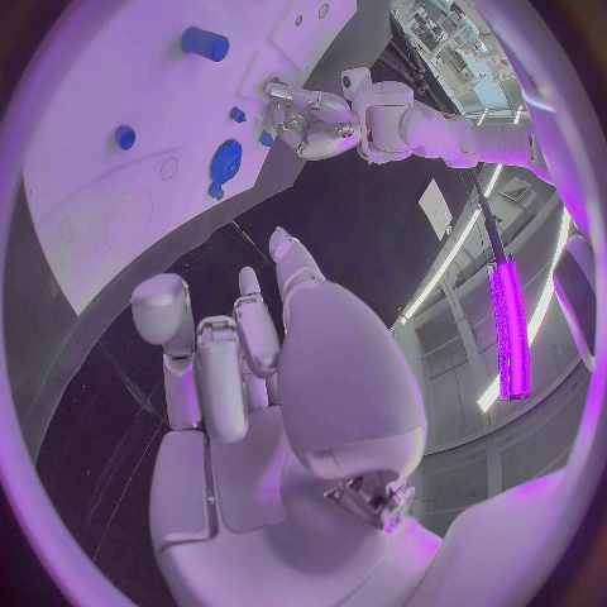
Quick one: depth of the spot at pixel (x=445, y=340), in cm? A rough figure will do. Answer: 202 cm
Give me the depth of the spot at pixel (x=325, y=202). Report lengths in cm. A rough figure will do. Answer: 98 cm
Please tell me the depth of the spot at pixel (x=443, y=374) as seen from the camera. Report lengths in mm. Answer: 1976 mm
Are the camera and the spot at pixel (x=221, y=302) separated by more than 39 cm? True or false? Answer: true
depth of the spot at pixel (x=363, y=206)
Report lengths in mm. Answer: 958 mm
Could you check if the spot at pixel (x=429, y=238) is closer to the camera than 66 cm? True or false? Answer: false
